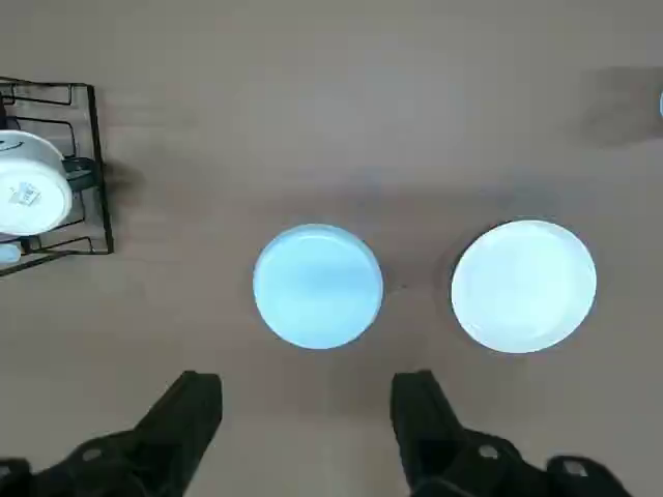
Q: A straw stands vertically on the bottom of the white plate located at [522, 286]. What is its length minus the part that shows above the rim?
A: 12 mm.
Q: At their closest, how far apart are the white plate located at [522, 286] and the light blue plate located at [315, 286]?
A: 92 mm.
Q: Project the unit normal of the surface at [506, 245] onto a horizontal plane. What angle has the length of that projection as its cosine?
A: 85°.
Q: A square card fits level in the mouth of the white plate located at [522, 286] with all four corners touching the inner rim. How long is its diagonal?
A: 172 mm.
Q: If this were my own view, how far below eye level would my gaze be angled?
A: 76°.
